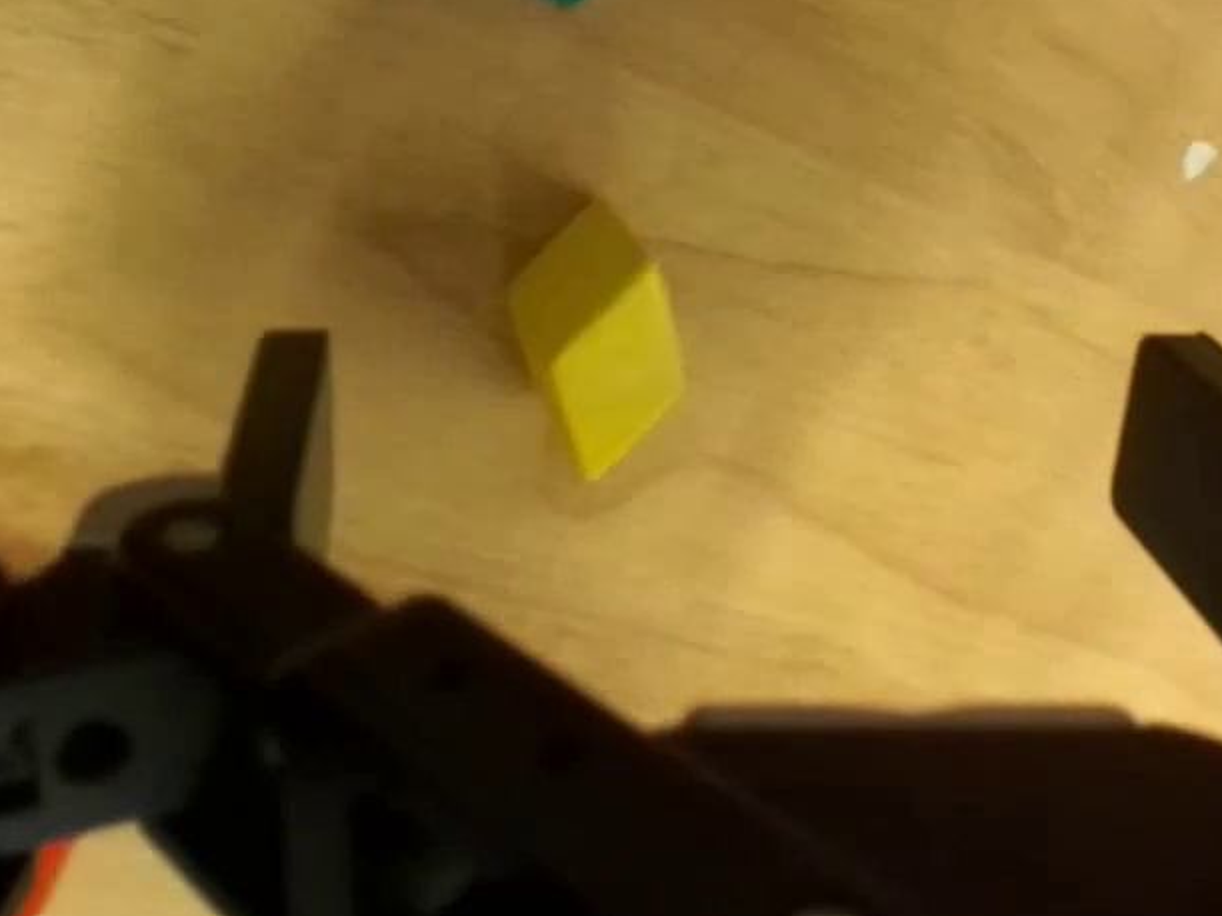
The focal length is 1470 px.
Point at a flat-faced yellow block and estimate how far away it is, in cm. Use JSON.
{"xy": [593, 315], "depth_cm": 20.7}
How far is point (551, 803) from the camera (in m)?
0.080
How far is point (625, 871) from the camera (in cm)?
7.3
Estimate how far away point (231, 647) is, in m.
0.100
